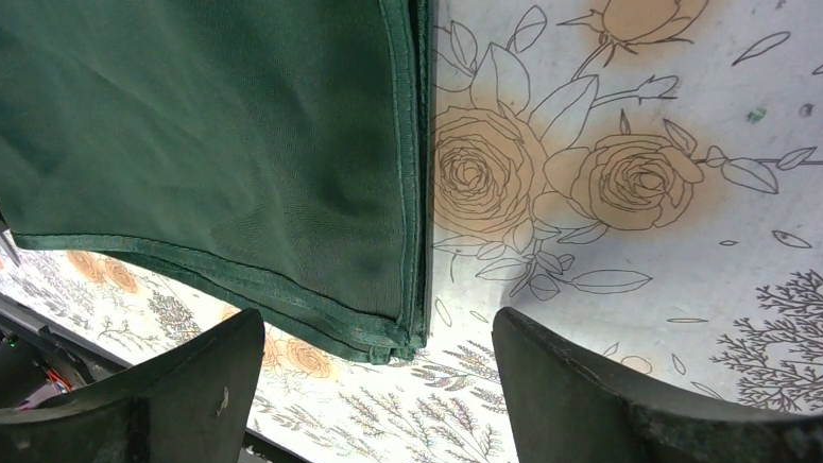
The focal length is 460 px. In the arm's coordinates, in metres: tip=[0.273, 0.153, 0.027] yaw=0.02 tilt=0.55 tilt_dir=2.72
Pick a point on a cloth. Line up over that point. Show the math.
Cloth: pixel (199, 132)
Where the gripper would land: (399, 288)
Gap right in the image: about -0.089 m
Gap up in the image: about 0.038 m
Image right, in the arm's axes = (cos(yaw), sin(yaw)) = (cos(0.02), sin(0.02)) = (1.000, 0.020)
Image up, in the arm's axes = (-sin(yaw), cos(yaw)) = (-0.020, 1.000)
Move = gap right * image right + gap up * image up = -0.089 * (1.000, 0.020) + 0.038 * (-0.020, 1.000) = (-0.090, 0.036) m
Goal = tip + move = (0.273, 0.153) + (-0.090, 0.036) = (0.183, 0.189) m
Distance to move = sqrt((-0.090)^2 + 0.036^2) = 0.097 m
Lined up before moving (within 0.02 m)? 0.097 >= 0.02, so no
